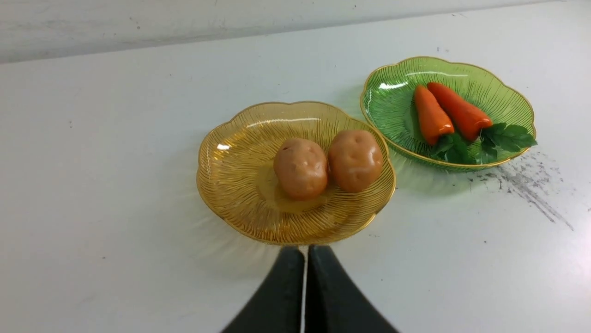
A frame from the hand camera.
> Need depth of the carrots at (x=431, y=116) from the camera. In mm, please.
599mm, roughly.
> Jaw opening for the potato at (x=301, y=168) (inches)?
2.5in
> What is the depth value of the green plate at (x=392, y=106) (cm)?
The camera is 65.3cm from the green plate at (x=392, y=106).
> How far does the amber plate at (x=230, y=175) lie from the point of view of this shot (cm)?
It's 53.7cm away.
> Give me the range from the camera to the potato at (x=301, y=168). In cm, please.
Looks like 48.0cm.
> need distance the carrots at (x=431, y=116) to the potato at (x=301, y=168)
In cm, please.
I get 23.5cm.
